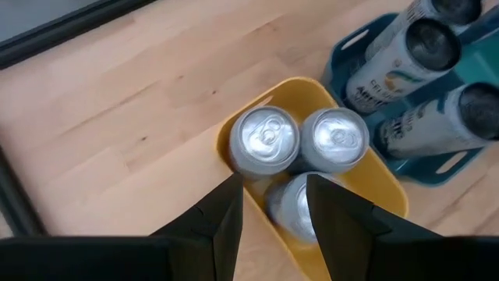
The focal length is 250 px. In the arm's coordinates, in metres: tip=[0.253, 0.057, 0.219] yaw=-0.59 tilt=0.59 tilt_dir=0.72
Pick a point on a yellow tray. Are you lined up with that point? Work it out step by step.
Yellow tray: pixel (374, 183)
Going straight down, the gripper lands at: (230, 195)
Offset right in the picture ≈ 0.167 m
Offset up in the picture ≈ 0.012 m
Picture right, in the arm's axes = (cos(yaw), sin(yaw)) = (cos(-0.59), sin(-0.59)) = (0.831, -0.556)
Picture up, in the arm's axes = (-sin(yaw), cos(yaw)) = (0.556, 0.831)
Move = offset right × picture right + offset up × picture up = 0.167 × (0.831, -0.556) + 0.012 × (0.556, 0.831) = (0.145, -0.083) m
Goal = tip + move = (0.253, 0.057) + (0.145, -0.083) = (0.398, -0.026) m
Length of the move = √(0.145² + (-0.083)²) = 0.167 m
Lined up (within 0.02 m)? 0.167 ≥ 0.02, so no
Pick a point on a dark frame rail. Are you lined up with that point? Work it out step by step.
Dark frame rail: pixel (70, 28)
Going straight down, the gripper lands at: (230, 195)
Offset right in the picture ≈ -0.216 m
Offset up in the picture ≈ 0.215 m
Picture right, in the arm's axes = (cos(yaw), sin(yaw)) = (cos(-0.59), sin(-0.59)) = (0.831, -0.556)
Picture up, in the arm's axes = (-sin(yaw), cos(yaw)) = (0.556, 0.831)
Move = offset right × picture right + offset up × picture up = -0.216 × (0.831, -0.556) + 0.215 × (0.556, 0.831) = (-0.060, 0.299) m
Goal = tip + move = (0.253, 0.057) + (-0.060, 0.299) = (0.193, 0.356) m
Length of the move = √((-0.060)² + 0.299²) = 0.305 m
Lined up (within 0.02 m)? 0.305 ≥ 0.02, so no
